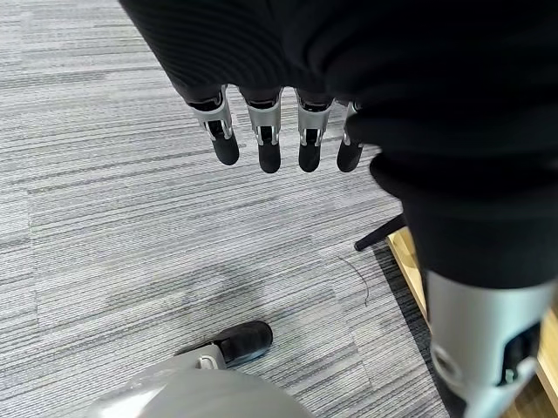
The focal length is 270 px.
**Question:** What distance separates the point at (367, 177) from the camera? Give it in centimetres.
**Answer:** 76.2

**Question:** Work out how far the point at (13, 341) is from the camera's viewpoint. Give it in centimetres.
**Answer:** 44.5

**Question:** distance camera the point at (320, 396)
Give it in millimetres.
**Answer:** 525

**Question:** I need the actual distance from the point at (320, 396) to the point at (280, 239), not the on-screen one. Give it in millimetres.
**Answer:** 320

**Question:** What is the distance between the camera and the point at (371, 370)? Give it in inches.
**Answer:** 22.3

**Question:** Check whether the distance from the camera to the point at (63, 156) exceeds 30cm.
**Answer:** Yes

